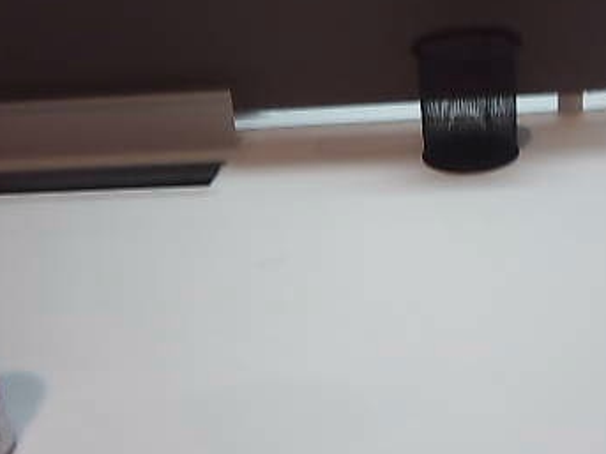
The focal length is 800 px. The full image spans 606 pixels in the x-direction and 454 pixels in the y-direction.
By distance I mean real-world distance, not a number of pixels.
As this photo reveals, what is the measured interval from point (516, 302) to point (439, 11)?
13.40 inches

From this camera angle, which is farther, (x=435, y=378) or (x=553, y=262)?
(x=553, y=262)

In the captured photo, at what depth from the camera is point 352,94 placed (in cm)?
77.0

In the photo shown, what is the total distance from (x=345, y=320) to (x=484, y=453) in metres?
0.140

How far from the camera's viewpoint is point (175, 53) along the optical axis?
78.4 centimetres

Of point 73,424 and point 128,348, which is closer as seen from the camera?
point 73,424

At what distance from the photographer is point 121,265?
59.6cm

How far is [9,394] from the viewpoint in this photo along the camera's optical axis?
1.553 ft

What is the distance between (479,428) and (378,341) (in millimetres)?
93

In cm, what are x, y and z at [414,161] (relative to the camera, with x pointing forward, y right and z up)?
(69.7, 9.7, 5.7)

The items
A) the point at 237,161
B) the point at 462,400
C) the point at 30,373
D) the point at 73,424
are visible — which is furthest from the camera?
the point at 237,161

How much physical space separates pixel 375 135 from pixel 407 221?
19.6 cm

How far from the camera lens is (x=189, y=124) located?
0.773 metres

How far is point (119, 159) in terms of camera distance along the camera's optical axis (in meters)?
0.790

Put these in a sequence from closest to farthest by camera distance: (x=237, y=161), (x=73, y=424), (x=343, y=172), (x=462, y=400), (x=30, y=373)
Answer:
1. (x=462, y=400)
2. (x=73, y=424)
3. (x=30, y=373)
4. (x=343, y=172)
5. (x=237, y=161)

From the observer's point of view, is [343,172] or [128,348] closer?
[128,348]

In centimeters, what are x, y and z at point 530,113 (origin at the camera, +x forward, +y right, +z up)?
(76.5, 22.2, 11.1)

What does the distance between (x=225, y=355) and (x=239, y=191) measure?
238mm

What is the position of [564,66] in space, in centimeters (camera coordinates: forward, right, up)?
(71.9, 24.0, 14.8)

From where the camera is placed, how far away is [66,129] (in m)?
0.803

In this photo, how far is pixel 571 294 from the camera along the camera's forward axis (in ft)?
1.562

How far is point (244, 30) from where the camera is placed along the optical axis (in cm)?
76.0

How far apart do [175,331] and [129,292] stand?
68 mm
